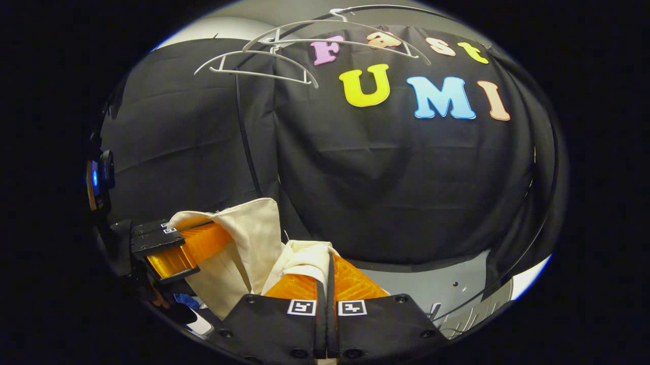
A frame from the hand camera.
[INFO] depth at the surface at (340, 170): 32.8 in
[INFO] depth at the surface at (364, 74): 26.7 in
[INFO] dist the surface at (340, 170) to the surface at (459, 215): 28.1 in
[INFO] farthest of the surface at (290, 111) and the surface at (449, 109): the surface at (290, 111)
